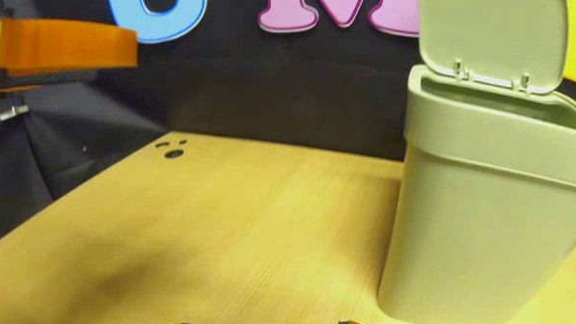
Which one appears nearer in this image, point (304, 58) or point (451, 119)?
point (451, 119)

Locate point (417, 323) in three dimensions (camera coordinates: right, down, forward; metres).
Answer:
(0.158, 0.207, 0.298)

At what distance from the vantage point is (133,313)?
12.77 inches

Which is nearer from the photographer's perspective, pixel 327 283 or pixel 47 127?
pixel 327 283

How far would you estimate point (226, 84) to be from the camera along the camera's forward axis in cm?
68.7

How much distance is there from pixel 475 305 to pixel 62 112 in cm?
105.3

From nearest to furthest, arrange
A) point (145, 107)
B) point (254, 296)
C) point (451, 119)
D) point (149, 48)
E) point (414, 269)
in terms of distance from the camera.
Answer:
point (451, 119) → point (414, 269) → point (254, 296) → point (149, 48) → point (145, 107)

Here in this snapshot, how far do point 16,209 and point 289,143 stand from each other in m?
0.893

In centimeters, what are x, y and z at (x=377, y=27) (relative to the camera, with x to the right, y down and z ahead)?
(15.4, -26.0, 47.1)

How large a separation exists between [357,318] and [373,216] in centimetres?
22.0

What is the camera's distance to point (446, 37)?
31.8cm

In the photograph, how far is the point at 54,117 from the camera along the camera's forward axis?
73.1cm

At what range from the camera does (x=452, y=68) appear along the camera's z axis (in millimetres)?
340

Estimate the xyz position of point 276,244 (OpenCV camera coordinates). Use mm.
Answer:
(-17, 141, 458)

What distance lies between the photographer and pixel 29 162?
72.1cm

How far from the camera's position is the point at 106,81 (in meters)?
0.800

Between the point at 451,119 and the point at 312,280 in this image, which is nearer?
the point at 451,119

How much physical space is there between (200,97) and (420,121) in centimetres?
62.9

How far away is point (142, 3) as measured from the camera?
553mm

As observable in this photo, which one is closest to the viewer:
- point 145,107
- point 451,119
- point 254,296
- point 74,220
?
point 451,119

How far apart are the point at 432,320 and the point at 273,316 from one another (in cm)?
19.0

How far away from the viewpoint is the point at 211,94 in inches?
28.40

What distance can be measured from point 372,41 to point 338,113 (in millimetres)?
198
